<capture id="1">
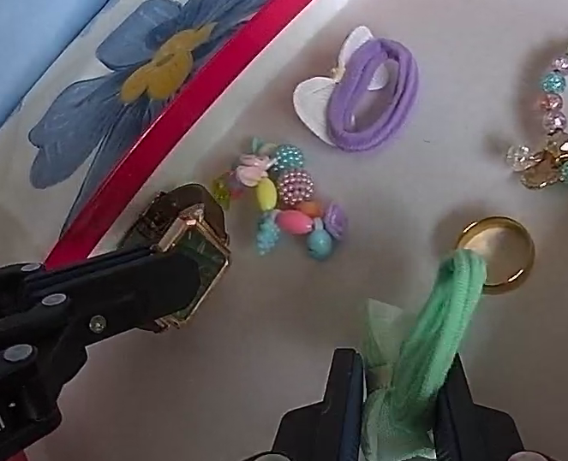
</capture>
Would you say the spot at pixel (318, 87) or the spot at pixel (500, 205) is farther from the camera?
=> spot at pixel (318, 87)
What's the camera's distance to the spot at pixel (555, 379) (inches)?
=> 4.4
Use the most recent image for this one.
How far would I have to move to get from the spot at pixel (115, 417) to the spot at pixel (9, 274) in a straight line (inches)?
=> 2.7
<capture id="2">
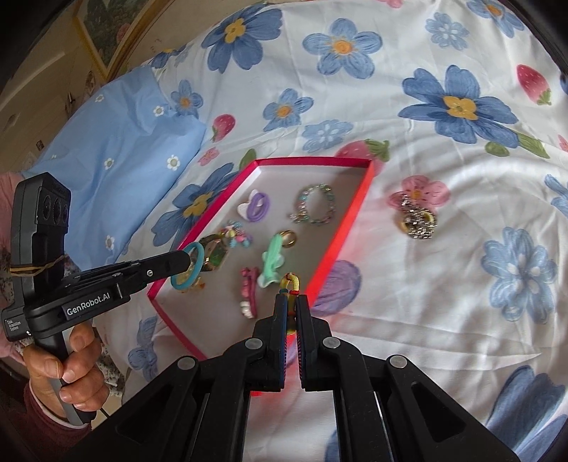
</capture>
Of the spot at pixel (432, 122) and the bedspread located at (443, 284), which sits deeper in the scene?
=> spot at pixel (432, 122)
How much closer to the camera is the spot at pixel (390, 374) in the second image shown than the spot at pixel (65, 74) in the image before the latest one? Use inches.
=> 15.5
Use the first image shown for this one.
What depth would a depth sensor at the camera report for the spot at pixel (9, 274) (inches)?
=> 5.9
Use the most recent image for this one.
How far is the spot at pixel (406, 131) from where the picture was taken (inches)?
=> 12.1
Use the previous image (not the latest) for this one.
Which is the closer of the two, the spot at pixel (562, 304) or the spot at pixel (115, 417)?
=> spot at pixel (562, 304)
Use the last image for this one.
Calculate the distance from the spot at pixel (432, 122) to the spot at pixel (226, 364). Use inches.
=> 18.0
